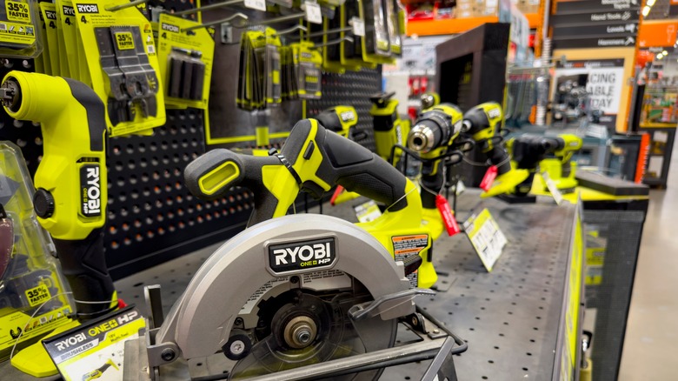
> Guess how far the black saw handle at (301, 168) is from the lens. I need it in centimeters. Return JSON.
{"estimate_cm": 48.4}
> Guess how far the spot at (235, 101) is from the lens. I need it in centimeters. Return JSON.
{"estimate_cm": 79.0}
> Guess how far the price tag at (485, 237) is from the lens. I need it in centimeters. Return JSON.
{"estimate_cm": 76.5}
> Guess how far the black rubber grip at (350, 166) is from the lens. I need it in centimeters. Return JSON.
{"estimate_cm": 51.0}
